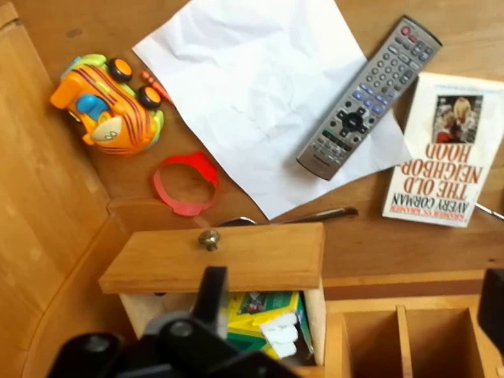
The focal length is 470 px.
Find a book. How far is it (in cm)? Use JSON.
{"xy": [449, 154], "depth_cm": 53.8}
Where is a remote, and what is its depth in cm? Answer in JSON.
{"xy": [369, 96], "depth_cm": 51.0}
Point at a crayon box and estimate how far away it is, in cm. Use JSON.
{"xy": [250, 321], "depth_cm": 43.0}
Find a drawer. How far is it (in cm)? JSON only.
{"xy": [253, 257], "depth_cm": 43.2}
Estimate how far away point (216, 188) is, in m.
0.624
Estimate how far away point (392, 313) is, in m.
0.510
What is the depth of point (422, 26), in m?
0.473
